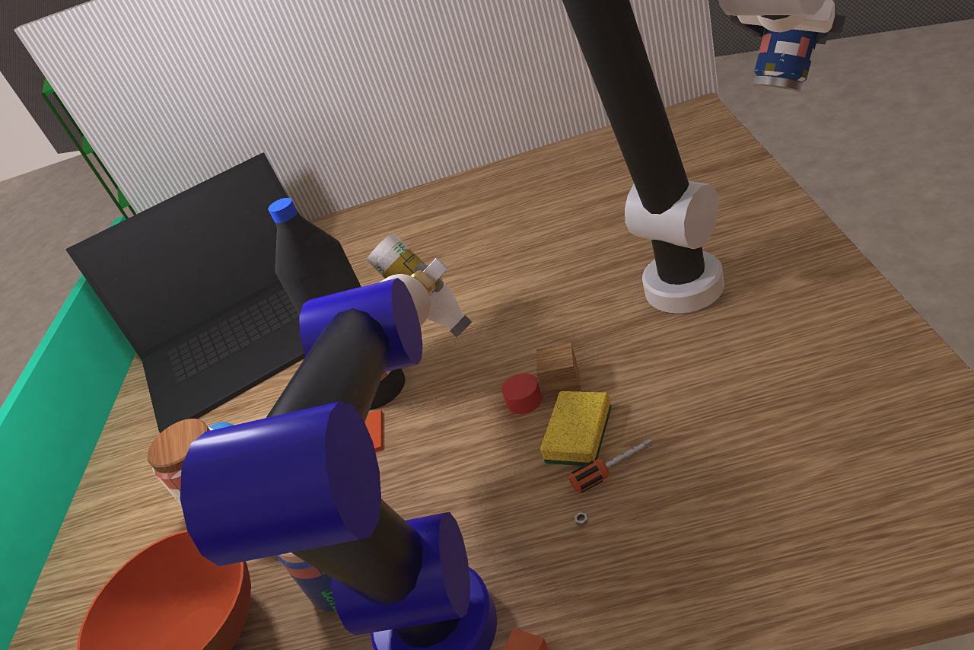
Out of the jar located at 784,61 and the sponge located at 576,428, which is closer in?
The sponge.
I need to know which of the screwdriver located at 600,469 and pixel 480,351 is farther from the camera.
Pixel 480,351.
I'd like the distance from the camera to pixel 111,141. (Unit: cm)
Approx. 144.2 cm.
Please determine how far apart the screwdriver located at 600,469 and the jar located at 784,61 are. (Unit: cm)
Approx. 64.3 cm.
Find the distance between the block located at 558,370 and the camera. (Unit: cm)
Approx. 94.6 cm.
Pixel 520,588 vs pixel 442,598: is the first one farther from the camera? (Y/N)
Y.
